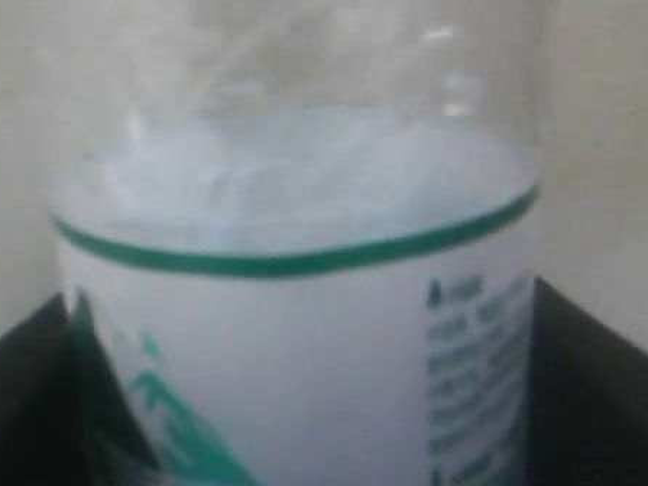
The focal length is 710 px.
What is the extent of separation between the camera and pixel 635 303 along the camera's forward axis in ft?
0.505

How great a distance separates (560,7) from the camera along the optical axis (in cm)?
13.1

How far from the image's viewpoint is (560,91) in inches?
5.36

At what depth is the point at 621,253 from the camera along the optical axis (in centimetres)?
15.0

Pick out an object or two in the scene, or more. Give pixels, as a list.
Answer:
- label [303, 397]

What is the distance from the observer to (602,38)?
0.444ft
